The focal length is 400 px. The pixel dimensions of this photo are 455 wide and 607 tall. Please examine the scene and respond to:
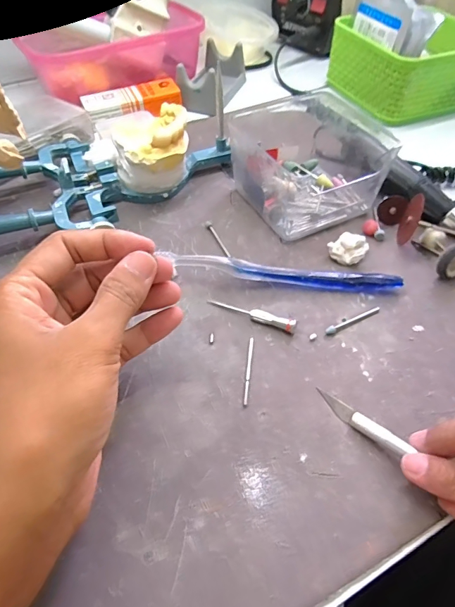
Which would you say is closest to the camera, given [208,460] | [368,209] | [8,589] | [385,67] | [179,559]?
[8,589]

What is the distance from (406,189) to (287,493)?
0.811 feet

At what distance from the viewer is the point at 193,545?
0.18 metres

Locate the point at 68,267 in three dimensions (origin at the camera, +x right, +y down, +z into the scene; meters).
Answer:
(-0.077, -0.017, 0.195)

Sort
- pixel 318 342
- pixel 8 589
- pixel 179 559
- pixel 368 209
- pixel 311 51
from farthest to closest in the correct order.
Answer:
pixel 311 51, pixel 368 209, pixel 318 342, pixel 179 559, pixel 8 589

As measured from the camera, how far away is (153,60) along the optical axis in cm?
44.2

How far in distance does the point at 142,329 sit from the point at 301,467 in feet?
0.36

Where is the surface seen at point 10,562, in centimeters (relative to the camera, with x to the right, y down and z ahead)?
(-6.8, 8.2, 12.7)

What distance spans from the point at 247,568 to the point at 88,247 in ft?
0.53

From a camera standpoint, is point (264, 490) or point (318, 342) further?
point (318, 342)

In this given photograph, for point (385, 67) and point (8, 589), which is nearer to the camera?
point (8, 589)

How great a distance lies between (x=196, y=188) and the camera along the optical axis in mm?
351

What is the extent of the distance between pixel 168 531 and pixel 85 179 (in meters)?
0.27

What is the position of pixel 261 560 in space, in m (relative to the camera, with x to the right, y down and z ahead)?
(0.015, 0.113, 0.178)

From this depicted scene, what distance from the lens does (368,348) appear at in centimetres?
24.7

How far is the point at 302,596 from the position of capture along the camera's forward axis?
17.0 centimetres

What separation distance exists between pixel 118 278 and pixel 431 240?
0.755 feet

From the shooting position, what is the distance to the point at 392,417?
221 millimetres

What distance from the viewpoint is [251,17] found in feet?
1.72

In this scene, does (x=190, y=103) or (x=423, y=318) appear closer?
(x=423, y=318)

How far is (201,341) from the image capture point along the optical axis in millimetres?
250

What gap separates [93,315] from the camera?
16.7 centimetres

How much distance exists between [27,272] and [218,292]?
126mm
